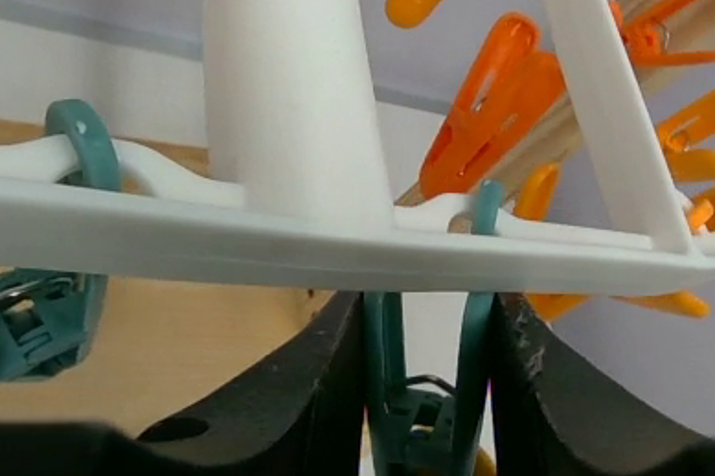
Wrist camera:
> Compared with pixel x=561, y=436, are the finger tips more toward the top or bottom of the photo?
Top
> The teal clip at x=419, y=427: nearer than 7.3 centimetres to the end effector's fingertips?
Yes
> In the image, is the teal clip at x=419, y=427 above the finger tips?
No
